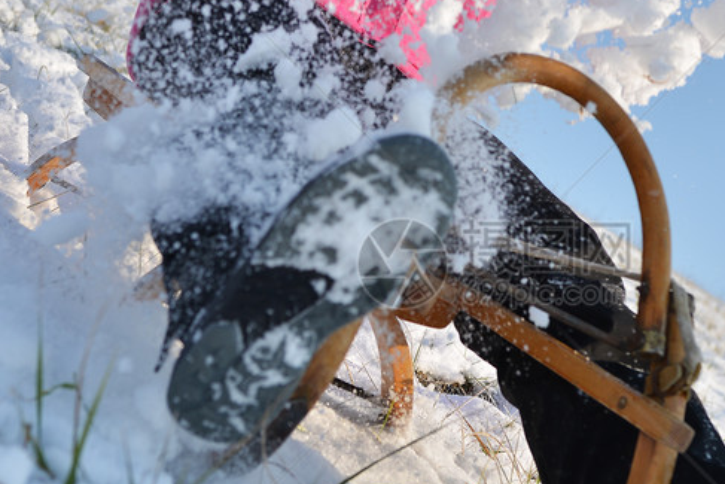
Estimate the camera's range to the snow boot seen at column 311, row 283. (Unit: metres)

0.726

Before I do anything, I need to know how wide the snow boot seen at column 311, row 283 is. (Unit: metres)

0.090

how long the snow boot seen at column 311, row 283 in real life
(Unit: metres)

0.276

